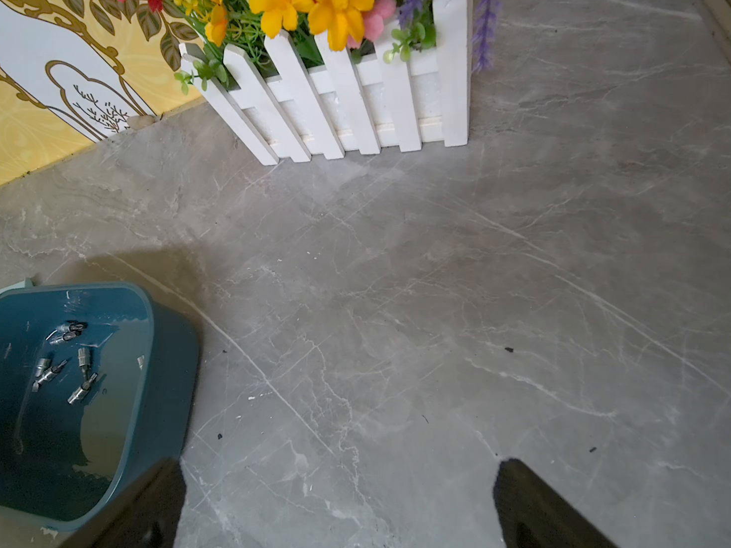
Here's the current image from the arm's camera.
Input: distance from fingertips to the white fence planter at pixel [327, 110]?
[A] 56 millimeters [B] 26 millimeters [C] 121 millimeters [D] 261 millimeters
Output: D
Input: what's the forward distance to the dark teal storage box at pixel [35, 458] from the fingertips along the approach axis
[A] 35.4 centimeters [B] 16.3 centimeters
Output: B
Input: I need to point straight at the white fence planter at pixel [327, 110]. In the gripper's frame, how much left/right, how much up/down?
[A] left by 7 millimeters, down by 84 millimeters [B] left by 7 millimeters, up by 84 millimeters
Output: B
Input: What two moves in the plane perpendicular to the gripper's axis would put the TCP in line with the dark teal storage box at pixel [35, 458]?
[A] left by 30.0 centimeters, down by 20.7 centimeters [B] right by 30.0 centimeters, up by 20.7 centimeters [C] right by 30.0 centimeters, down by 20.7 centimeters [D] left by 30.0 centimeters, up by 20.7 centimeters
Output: A
